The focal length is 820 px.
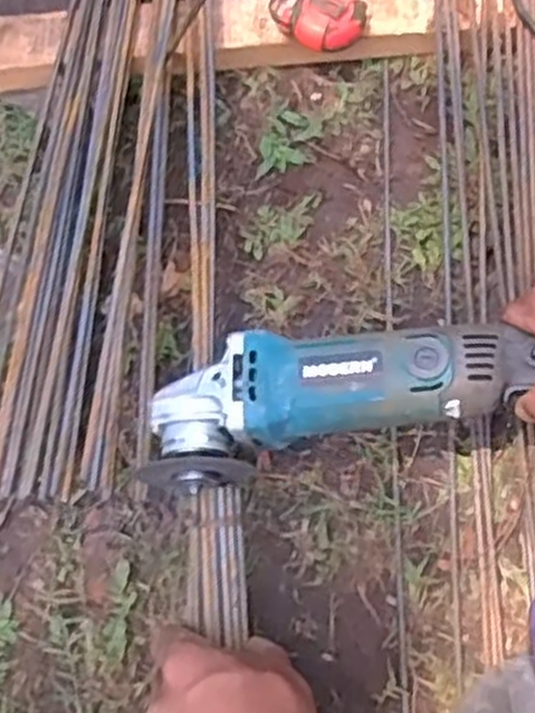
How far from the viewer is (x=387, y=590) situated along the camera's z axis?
59.4cm

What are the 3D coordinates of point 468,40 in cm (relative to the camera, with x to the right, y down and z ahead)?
(17.3, -27.3, 66.6)

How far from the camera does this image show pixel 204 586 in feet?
1.75

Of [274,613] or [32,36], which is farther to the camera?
[32,36]

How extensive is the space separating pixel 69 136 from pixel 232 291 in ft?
0.61

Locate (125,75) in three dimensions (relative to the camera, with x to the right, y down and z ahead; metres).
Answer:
(-0.120, -0.241, 0.693)

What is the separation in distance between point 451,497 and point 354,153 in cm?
29.1

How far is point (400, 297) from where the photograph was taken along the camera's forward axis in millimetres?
645

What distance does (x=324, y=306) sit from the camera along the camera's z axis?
651 mm

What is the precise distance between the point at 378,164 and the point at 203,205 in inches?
6.33

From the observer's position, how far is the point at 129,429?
64.2cm

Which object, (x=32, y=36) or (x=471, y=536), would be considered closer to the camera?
(x=471, y=536)

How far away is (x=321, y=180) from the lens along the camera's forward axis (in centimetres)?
68.0

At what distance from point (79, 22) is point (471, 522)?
1.712 feet

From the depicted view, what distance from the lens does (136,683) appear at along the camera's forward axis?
60.4cm

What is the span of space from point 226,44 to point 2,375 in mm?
322

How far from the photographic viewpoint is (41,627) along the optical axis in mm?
623

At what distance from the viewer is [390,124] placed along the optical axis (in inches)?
26.97

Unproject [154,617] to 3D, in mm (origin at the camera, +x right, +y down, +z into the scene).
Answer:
(-73, 173, 611)
